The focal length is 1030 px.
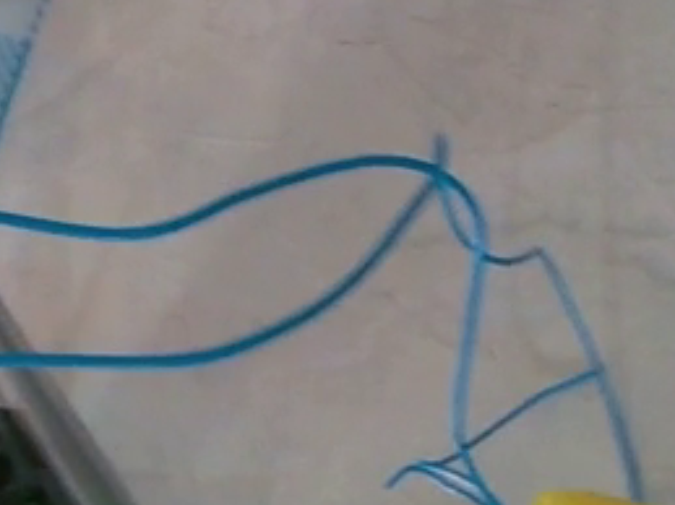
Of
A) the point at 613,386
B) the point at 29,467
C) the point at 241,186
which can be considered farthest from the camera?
the point at 29,467

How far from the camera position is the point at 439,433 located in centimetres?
34.3

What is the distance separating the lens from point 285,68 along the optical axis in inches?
17.71

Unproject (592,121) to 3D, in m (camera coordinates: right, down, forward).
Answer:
(0.077, -0.041, 0.321)

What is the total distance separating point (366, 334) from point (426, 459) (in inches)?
2.08

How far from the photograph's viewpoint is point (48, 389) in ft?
1.831

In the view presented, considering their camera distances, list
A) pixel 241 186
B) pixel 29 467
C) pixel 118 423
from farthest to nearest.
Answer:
pixel 29 467 → pixel 118 423 → pixel 241 186

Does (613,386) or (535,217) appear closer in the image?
(613,386)

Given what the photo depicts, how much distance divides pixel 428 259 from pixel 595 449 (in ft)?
0.297

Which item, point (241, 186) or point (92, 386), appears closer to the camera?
point (241, 186)

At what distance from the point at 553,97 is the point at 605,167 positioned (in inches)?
1.28

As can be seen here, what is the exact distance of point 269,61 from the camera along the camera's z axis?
0.461 metres

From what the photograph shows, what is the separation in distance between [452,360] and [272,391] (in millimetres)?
94

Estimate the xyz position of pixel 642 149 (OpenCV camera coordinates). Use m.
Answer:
(0.087, -0.030, 0.306)

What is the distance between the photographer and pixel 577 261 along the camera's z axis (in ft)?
1.036

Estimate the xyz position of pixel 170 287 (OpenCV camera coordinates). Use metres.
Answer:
(-0.080, 0.017, 0.485)

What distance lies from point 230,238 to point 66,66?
245mm

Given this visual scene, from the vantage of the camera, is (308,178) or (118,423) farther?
(118,423)

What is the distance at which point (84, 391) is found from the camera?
53.1 centimetres

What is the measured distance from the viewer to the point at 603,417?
0.300m

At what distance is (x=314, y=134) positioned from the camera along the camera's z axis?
42.4 centimetres

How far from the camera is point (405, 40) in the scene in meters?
0.392

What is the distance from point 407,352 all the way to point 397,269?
0.030m
